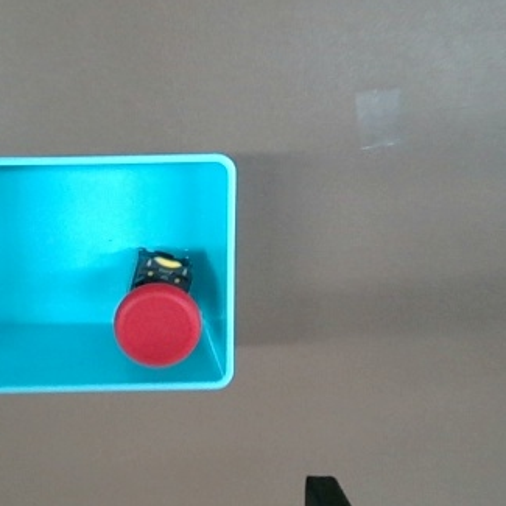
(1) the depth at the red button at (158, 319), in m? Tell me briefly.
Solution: The red button at (158, 319) lies at roughly 0.262 m from the camera.
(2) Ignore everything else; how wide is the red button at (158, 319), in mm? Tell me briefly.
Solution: The red button at (158, 319) is approximately 37 mm in width.
